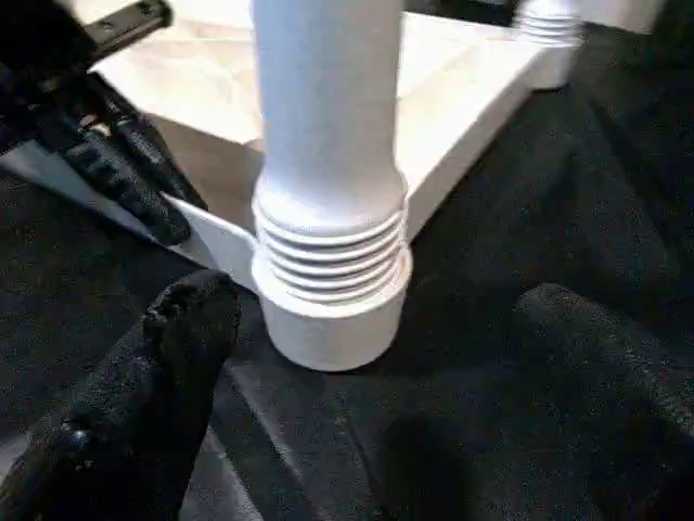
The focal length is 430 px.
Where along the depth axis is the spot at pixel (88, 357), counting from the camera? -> 18.5 cm
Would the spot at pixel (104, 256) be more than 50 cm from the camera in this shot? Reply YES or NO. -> NO
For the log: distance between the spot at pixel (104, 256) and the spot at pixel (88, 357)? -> 6.7 cm
